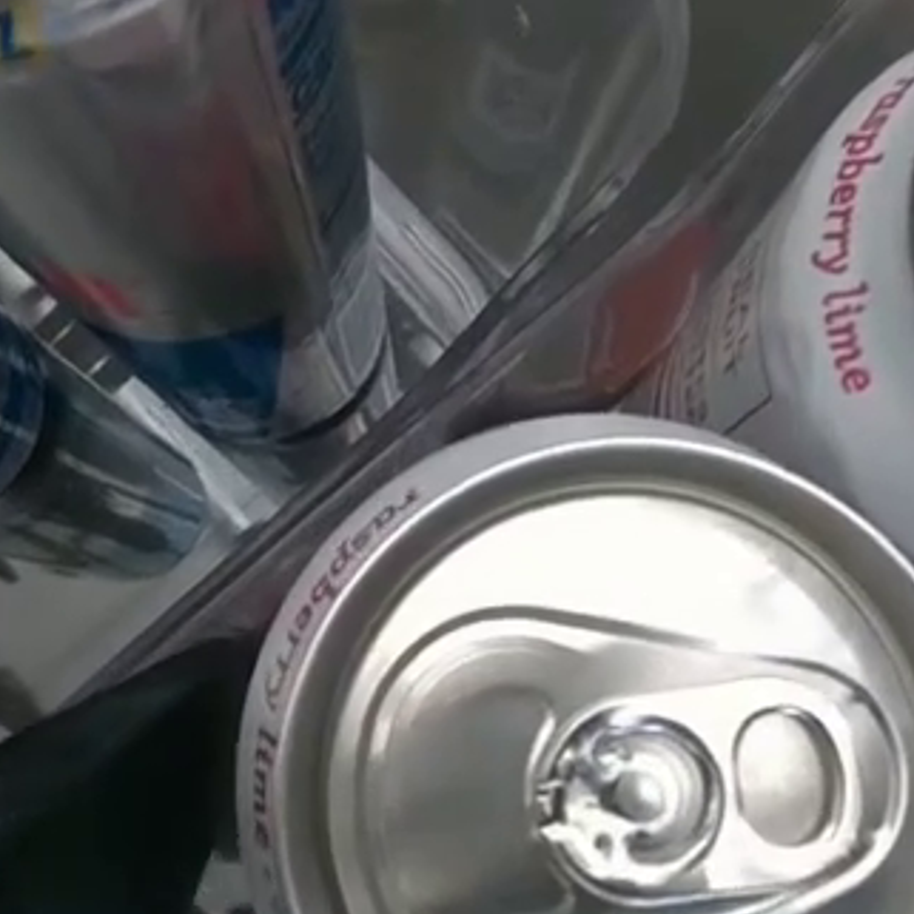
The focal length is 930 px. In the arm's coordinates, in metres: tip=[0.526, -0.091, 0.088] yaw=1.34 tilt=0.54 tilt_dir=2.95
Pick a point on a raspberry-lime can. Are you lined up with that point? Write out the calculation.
Raspberry-lime can: pixel (622, 750)
Spot straight below the gripper: (554, 669)
Offset right in the image ≈ 0.003 m
Offset up in the image ≈ -0.007 m
Image right, in the arm's axes = (cos(yaw), sin(yaw)) = (cos(1.34), sin(1.34)) = (0.229, 0.973)
Image up, in the arm's axes = (-sin(yaw), cos(yaw)) = (-0.973, 0.229)
Move = offset right · image right + offset up · image up = 0.003 · (0.229, 0.973) + (-0.007) · (-0.973, 0.229) = (0.007, 0.001) m
New position = tip + move = (0.526, -0.091) + (0.007, 0.001) = (0.533, -0.090) m
Length of the move = √(0.007² + 0.001²) = 0.007 m
Lined up (within 0.02 m)? 0.007 < 0.02, so yes
